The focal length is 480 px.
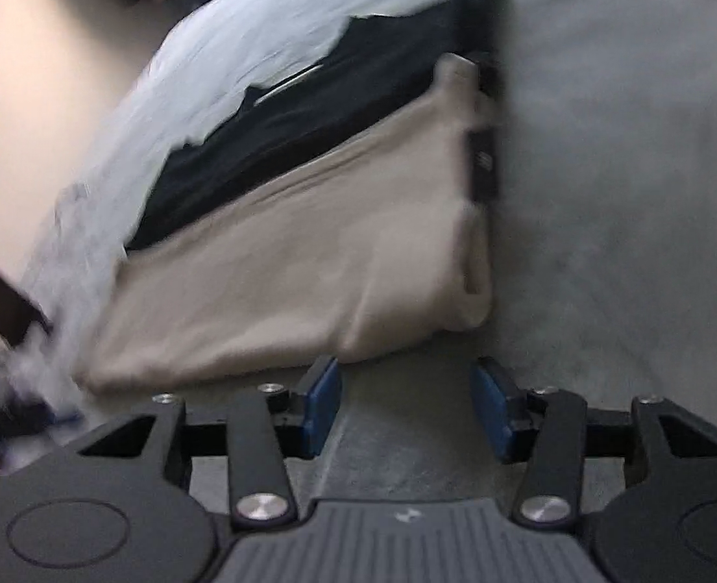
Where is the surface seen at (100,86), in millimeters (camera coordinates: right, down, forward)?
(-1281, -953, 1956)

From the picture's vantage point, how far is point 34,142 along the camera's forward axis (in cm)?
168.0

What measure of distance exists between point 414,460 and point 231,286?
0.437ft

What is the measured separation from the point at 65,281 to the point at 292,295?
1.918 feet

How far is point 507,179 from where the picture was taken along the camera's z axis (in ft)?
0.595

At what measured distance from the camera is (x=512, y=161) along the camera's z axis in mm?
184

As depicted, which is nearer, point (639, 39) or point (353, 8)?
point (639, 39)

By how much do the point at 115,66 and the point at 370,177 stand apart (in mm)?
2442

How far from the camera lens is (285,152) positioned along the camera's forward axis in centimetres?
29.8

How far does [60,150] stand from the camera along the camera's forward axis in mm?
1781

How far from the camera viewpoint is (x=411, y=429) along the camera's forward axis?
0.152 meters

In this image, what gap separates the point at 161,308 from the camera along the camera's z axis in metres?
0.283

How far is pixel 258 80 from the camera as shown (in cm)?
49.1

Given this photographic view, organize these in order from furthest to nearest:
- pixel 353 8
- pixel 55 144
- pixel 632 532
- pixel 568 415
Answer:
1. pixel 55 144
2. pixel 353 8
3. pixel 568 415
4. pixel 632 532

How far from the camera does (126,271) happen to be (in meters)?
0.394

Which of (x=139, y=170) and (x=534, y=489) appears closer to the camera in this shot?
(x=534, y=489)

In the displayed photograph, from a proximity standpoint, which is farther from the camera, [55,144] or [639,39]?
[55,144]

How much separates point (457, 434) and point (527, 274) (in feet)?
0.186

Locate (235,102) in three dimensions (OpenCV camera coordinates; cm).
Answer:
(-14.0, -20.5, 49.6)

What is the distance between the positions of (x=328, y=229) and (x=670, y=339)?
14.0 centimetres

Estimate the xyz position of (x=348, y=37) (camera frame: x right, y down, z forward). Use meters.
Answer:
(-0.011, -0.199, 0.345)

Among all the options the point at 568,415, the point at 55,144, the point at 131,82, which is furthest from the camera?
the point at 131,82

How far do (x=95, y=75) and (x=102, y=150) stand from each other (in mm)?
1213
